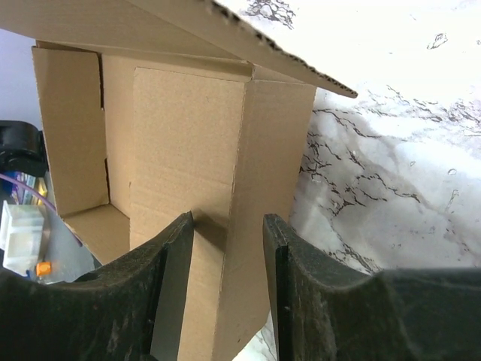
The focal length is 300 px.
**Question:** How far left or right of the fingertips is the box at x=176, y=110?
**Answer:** left by 0.024 m

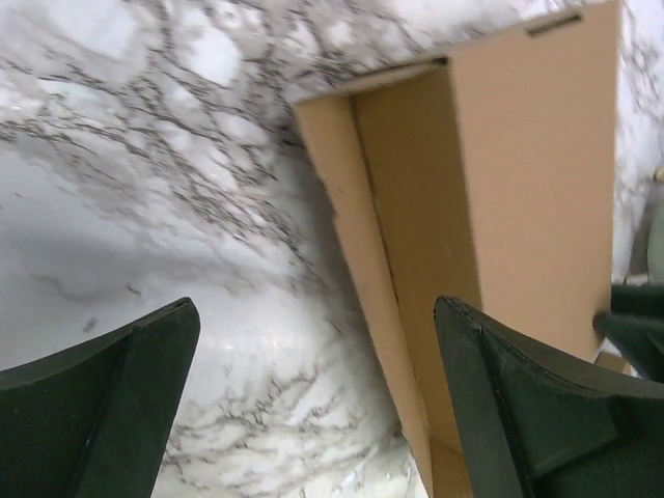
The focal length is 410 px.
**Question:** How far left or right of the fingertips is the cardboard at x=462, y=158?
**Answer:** right by 0.063 m

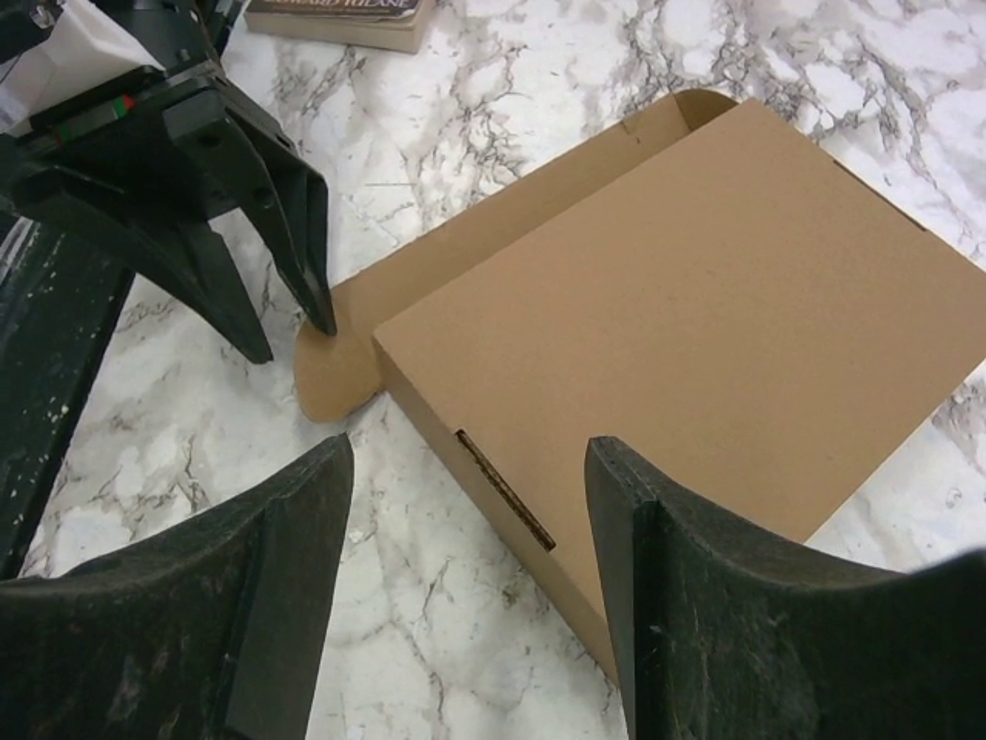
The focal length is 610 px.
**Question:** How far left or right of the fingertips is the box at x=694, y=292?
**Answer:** right by 0.101 m

